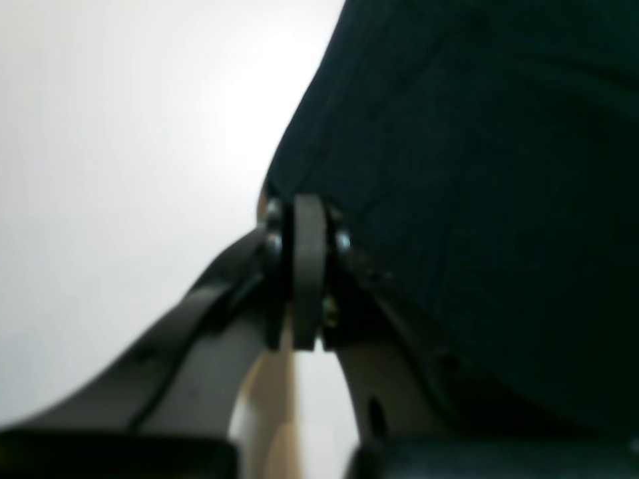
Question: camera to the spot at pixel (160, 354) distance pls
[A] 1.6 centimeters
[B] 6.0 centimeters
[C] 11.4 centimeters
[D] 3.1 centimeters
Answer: [B] 6.0 centimeters

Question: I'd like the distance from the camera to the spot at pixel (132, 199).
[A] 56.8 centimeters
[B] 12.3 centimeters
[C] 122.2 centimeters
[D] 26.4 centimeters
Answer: [B] 12.3 centimeters

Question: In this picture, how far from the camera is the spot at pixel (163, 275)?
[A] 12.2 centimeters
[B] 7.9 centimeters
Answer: [A] 12.2 centimeters

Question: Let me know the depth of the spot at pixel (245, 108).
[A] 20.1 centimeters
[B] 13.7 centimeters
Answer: [B] 13.7 centimeters

